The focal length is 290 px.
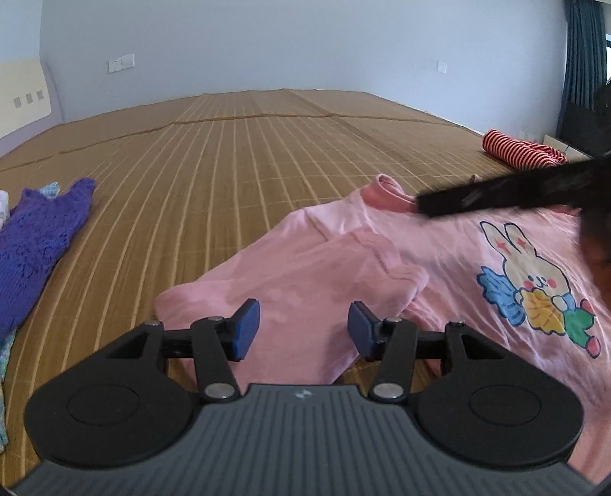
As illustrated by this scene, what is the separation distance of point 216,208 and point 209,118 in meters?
0.53

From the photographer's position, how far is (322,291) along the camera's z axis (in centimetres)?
18.0

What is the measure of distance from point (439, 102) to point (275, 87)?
49.01 inches

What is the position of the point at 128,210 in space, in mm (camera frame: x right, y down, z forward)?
(-206, -40, 281)

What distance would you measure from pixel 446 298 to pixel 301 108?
0.80 meters

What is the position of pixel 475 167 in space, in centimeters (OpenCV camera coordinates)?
(32.1, -14.7, 46.0)

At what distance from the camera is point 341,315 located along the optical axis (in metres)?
0.16

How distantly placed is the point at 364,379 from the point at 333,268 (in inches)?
3.09

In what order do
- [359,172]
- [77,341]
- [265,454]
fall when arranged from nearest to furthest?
[265,454], [77,341], [359,172]

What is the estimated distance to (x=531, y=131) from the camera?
86.86 inches

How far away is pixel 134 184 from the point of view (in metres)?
0.34

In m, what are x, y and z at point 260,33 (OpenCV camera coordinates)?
(-0.260, -1.186, 1.267)

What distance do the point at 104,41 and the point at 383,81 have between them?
1766 millimetres

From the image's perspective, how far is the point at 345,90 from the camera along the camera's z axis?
5.240 feet

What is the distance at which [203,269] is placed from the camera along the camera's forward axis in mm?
208

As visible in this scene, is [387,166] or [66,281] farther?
[387,166]

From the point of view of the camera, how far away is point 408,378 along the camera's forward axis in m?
0.07

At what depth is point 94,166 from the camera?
420mm

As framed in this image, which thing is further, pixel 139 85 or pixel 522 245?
pixel 139 85

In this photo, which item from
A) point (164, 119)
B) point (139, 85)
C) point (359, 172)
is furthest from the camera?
point (139, 85)

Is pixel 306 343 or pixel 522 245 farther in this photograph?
pixel 522 245

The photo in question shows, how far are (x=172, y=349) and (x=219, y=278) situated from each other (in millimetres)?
103

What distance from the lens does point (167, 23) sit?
3.479 feet
